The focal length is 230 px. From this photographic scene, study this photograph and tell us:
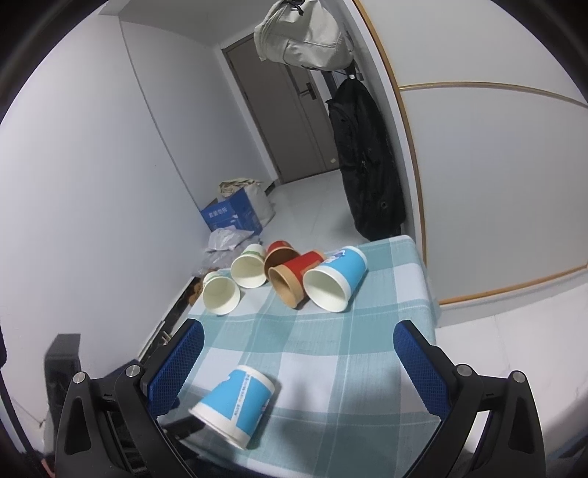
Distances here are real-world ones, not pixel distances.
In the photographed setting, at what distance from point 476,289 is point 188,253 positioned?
4.916 ft

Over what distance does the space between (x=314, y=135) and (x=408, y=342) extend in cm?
258.0

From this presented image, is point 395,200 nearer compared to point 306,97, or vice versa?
point 395,200

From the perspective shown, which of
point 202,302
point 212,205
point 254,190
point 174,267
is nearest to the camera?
point 202,302

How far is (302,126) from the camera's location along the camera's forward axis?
87.83 inches

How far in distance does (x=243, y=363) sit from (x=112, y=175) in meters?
1.244

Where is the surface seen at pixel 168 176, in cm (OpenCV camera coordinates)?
(-86.2, -51.8, 125.0)

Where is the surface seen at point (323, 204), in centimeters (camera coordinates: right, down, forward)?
(18.4, -39.0, 173.7)

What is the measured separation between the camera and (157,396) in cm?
5.8

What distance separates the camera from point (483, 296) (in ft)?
1.623

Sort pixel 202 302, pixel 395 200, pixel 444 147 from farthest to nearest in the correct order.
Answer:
pixel 395 200 → pixel 202 302 → pixel 444 147

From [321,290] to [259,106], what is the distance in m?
2.589

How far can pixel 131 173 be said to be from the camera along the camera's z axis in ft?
3.208

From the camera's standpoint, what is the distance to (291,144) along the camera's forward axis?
7.851 feet

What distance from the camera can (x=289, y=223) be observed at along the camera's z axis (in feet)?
5.522

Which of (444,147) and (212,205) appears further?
(212,205)

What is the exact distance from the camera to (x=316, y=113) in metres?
2.110

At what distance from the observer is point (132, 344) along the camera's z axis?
0.868 meters

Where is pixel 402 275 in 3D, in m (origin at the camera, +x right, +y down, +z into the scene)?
(0.150, 0.029, 0.307)

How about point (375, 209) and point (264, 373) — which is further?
point (375, 209)

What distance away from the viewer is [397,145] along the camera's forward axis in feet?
1.271

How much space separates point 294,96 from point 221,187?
4.476 feet

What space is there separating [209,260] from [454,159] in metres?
1.372
